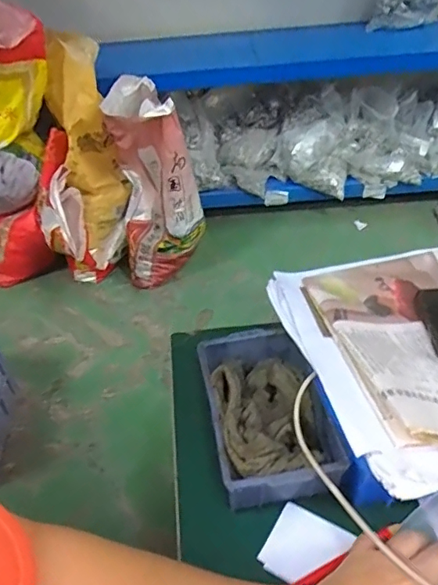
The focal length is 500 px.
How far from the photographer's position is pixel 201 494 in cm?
41.6

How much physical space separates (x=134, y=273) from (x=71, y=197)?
337 millimetres

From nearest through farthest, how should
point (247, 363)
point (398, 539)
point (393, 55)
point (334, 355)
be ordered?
point (398, 539)
point (334, 355)
point (247, 363)
point (393, 55)

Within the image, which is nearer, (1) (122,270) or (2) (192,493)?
(2) (192,493)

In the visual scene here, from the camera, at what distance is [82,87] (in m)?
1.382

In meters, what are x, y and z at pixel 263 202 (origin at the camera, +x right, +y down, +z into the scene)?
(0.169, -0.345, 1.942)

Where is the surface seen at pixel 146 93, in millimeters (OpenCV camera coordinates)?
(-213, -583, 1487)

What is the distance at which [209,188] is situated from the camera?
6.225 feet

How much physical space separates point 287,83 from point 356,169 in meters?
0.394

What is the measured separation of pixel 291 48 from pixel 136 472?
151.7cm

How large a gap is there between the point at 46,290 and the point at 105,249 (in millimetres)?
345

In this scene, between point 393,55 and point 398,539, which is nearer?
point 398,539

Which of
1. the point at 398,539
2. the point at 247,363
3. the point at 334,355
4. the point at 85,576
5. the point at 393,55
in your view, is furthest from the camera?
the point at 393,55

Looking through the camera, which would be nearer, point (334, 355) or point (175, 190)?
point (334, 355)

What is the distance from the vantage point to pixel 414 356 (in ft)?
1.237

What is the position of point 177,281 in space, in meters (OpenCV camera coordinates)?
(-0.144, -0.038, 1.757)

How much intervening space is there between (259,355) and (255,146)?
152.3cm

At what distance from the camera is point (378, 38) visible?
1750 millimetres

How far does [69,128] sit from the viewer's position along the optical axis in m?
1.504

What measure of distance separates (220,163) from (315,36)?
1.848ft

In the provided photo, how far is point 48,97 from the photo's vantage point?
1583 mm

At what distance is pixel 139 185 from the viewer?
5.452 feet

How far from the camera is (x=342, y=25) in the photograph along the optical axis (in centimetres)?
185.9
